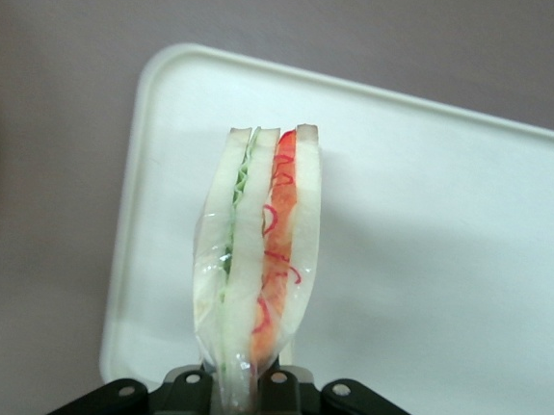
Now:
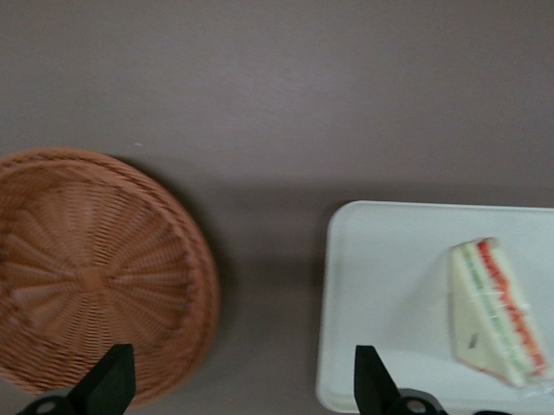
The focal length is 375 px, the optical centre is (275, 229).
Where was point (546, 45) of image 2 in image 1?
out of view
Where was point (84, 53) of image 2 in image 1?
out of view
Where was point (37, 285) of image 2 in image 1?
out of view
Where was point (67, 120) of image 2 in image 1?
out of view
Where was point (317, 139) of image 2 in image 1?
out of view
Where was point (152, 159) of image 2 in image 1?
out of view
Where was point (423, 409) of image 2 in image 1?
on the gripper
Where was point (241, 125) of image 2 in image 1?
out of view
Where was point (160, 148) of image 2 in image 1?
out of view
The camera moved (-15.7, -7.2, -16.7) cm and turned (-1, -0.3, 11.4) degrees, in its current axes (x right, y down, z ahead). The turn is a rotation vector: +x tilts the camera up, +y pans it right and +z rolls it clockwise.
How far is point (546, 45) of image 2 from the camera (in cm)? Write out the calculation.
In image 1: out of view, so can't triangulate
Depth ≈ 36.5 cm
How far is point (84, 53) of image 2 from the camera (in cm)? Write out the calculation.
In image 1: out of view, so can't triangulate
Depth ≈ 37.9 cm
